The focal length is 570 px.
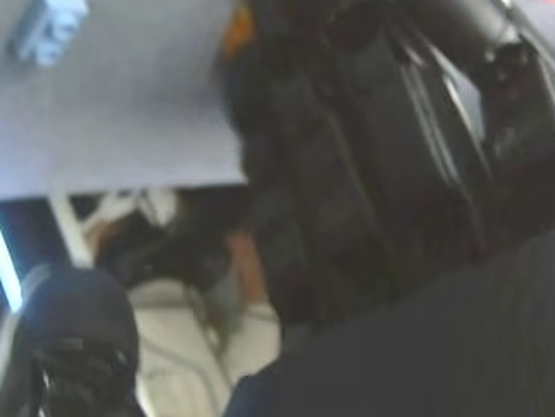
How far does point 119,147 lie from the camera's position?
35.7 centimetres

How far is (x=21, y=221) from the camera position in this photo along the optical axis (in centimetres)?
59.6

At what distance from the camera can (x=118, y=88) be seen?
0.30 meters

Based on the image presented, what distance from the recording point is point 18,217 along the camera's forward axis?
0.59 meters
